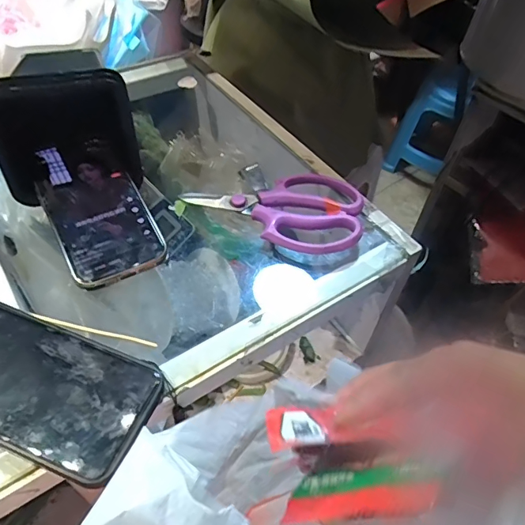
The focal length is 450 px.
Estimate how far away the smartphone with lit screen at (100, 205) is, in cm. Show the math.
Edges: (54, 146), (115, 282)
Physical size parallel to the image plane ≈ 12.4 cm
Apparent size = √((115 - 54)² + (282 - 146)²) = 149 px
Depth = focal length · physical size / apparent size = 450 · 12.4 / 149 = 37.4 cm
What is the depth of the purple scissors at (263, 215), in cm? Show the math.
Edges: (180, 200), (364, 200)
Physical size parallel to the image plane ≈ 16.1 cm
Apparent size = 364 - 180 = 184 px
Depth = focal length · physical size / apparent size = 450 · 16.1 / 184 = 39.4 cm
